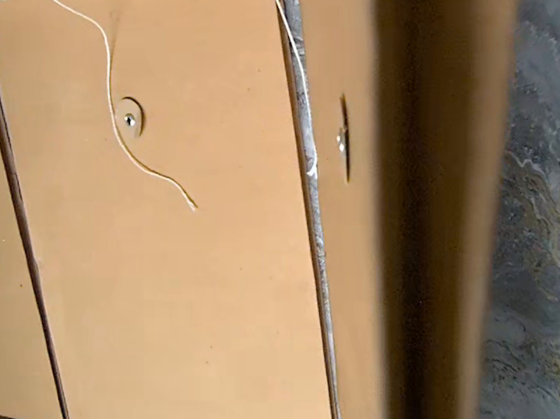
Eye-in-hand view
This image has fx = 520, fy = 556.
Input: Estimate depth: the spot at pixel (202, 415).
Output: Close to 373 mm.
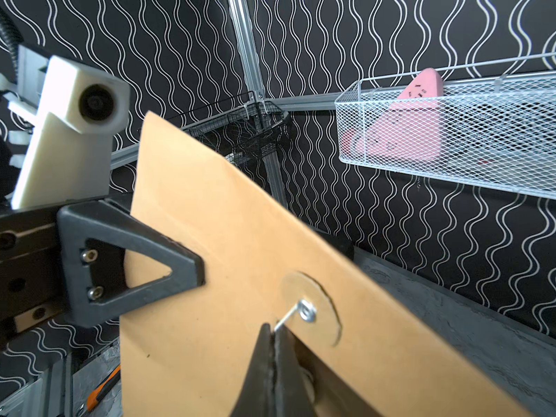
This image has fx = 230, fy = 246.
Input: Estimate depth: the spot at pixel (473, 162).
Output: Close to 326 mm.
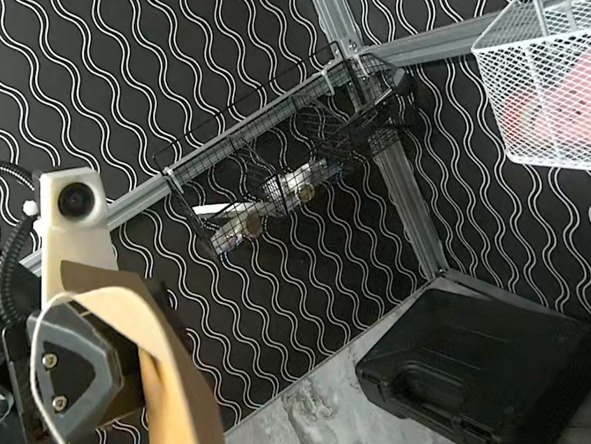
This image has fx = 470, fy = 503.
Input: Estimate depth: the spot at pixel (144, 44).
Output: Close to 680 mm.
